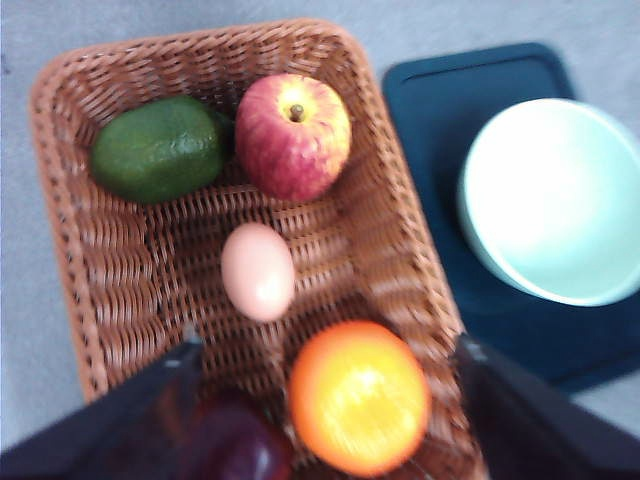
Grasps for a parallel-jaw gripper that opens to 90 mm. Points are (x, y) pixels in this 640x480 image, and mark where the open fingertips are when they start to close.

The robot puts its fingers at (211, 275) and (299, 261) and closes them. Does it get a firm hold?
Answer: Yes

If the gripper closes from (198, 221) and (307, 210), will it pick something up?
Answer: No

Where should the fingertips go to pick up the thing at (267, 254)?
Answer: [[205, 277], [308, 275]]

